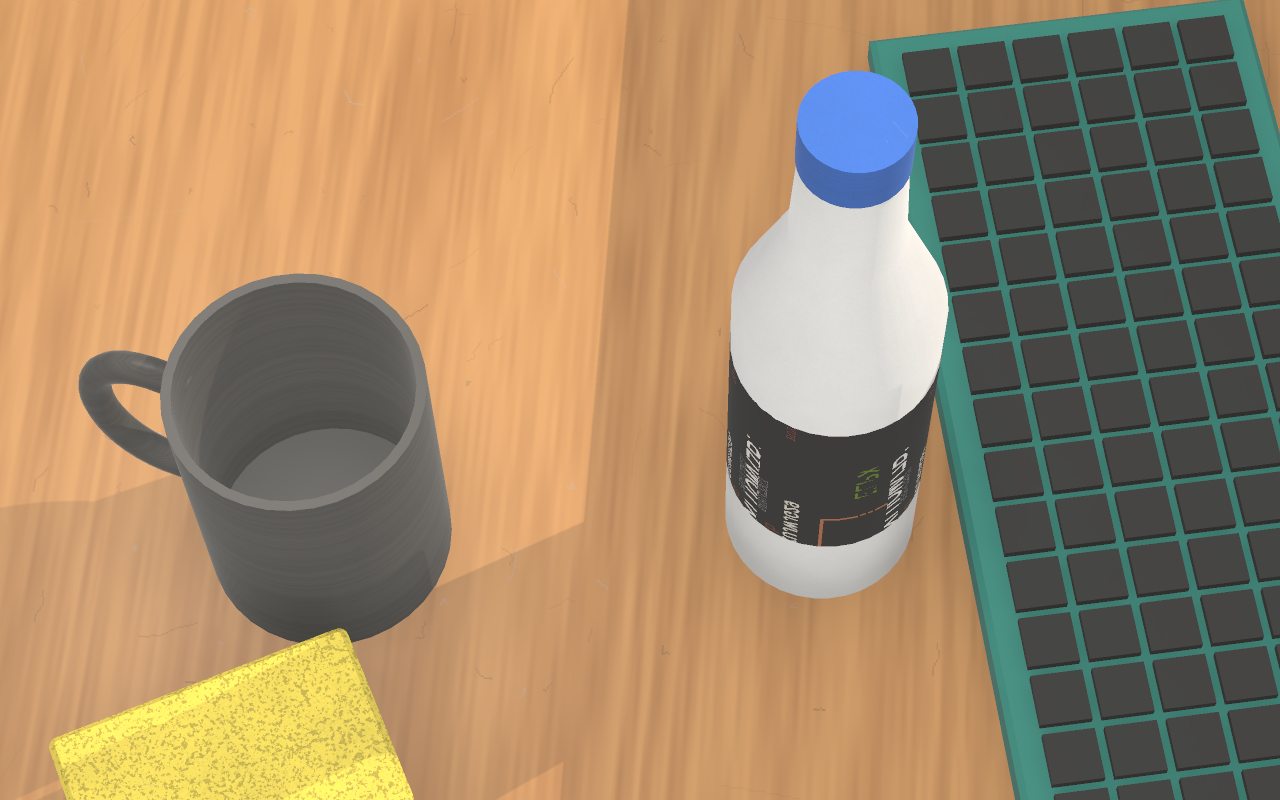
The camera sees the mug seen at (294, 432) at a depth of 93.4 centimeters.
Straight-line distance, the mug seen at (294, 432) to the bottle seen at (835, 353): 22.8 centimeters.
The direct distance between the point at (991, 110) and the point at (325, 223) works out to 22.7 centimeters.
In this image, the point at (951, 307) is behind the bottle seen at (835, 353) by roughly 16.5 centimeters.
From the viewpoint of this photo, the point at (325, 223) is 97.7 centimeters away.
